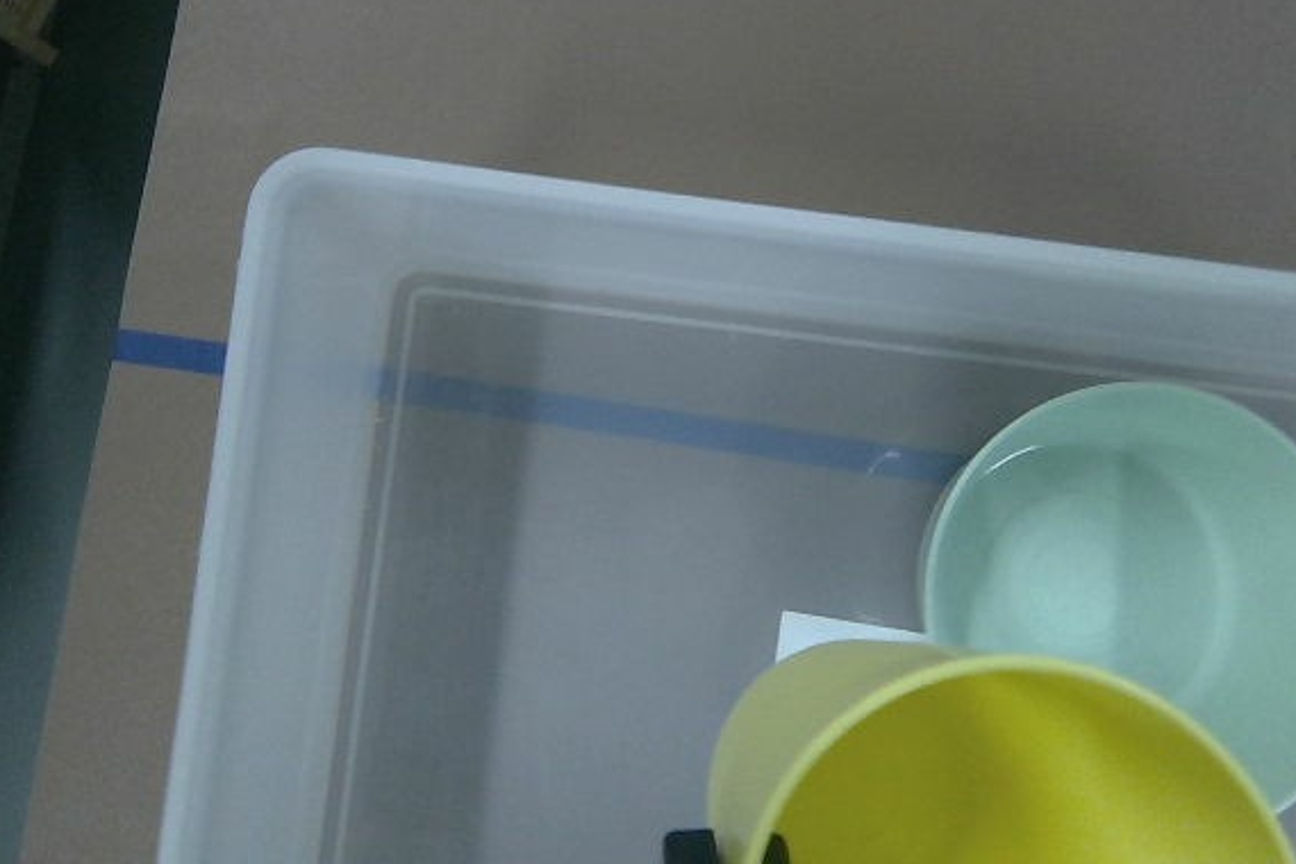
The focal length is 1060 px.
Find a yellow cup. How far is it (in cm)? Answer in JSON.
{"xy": [983, 790], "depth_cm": 21.9}
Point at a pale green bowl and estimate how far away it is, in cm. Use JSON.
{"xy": [1140, 533], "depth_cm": 32.0}
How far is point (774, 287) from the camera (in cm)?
30.0
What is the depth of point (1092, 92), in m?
0.334
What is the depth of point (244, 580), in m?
0.226
